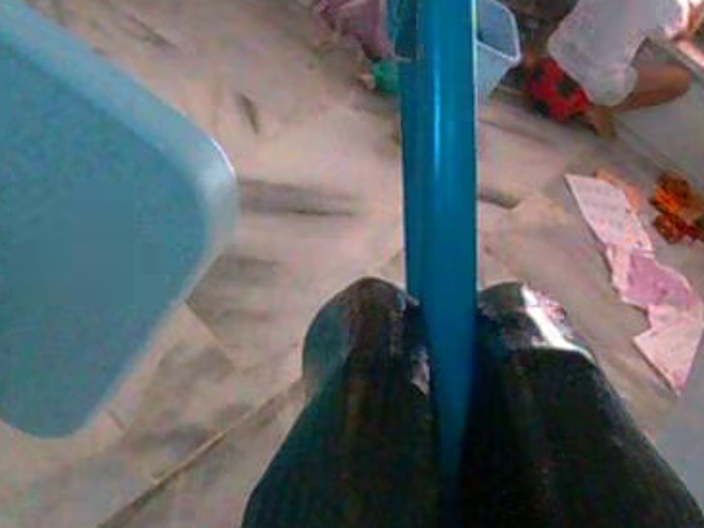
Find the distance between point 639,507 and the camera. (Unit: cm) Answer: 6.1
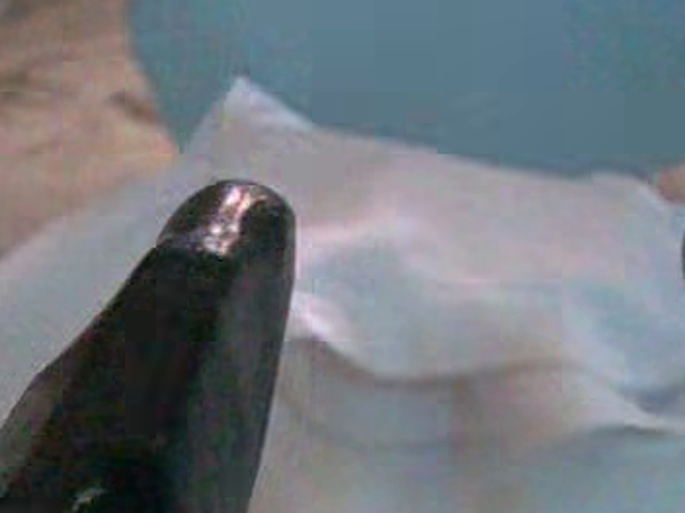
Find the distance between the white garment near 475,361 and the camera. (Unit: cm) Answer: 20.4
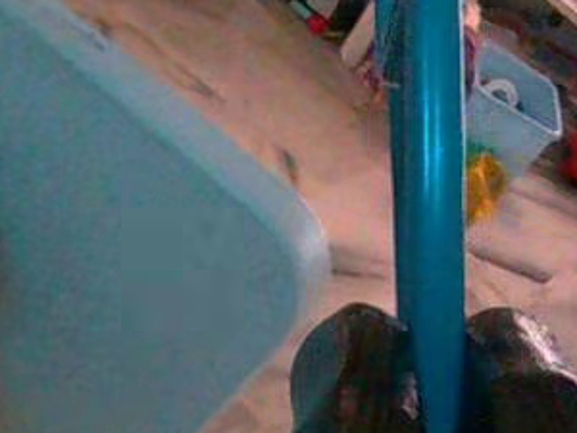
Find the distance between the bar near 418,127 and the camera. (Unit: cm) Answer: 8.4
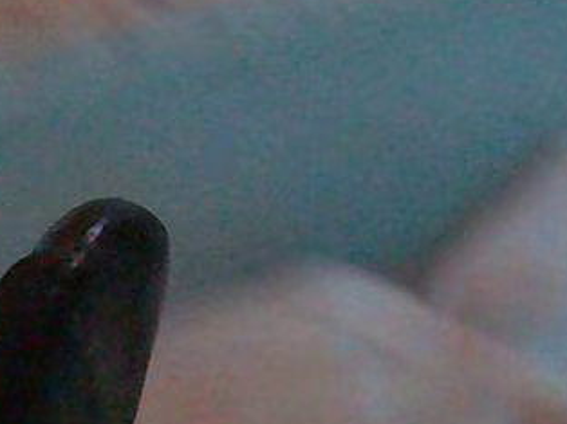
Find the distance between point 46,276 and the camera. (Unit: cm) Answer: 7.5
